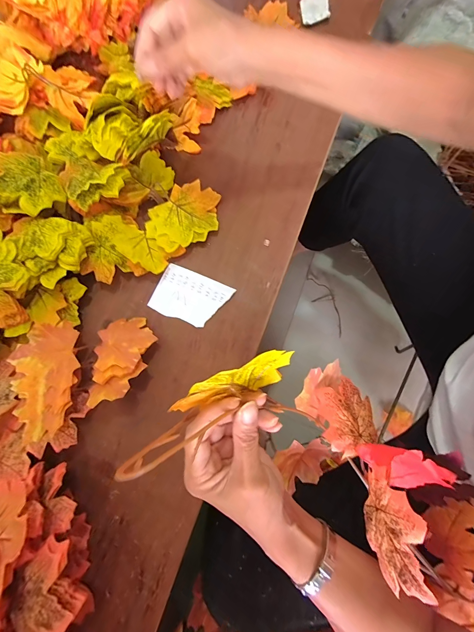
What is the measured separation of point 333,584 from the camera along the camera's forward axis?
0.765 ft

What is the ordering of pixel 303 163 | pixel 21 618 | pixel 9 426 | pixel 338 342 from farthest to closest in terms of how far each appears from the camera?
pixel 338 342 > pixel 303 163 > pixel 9 426 > pixel 21 618

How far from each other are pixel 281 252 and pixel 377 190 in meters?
0.184

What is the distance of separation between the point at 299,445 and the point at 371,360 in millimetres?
552

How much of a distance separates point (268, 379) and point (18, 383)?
1.008 ft

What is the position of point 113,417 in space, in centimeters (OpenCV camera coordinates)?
(-15.1, 12.5, 34.3)

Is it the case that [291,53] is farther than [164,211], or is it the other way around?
[164,211]

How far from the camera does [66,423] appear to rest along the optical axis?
1.052 feet

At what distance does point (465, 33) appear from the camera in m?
0.492

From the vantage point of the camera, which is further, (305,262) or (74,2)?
(305,262)

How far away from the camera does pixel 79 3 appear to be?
0.425 m

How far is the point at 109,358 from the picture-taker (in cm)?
32.1

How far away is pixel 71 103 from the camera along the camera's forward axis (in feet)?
1.394

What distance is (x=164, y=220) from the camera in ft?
1.260

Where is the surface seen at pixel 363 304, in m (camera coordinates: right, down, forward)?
(0.358, -0.031, 0.791)

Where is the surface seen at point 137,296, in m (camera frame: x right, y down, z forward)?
(-0.134, -0.027, 0.377)

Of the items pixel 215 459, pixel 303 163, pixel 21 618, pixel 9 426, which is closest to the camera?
pixel 215 459

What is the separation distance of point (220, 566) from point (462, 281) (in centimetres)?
47.3

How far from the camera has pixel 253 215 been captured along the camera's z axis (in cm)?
38.2

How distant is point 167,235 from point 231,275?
0.103 m

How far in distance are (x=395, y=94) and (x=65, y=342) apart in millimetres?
437

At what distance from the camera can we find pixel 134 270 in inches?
14.57

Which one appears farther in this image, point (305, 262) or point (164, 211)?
point (305, 262)
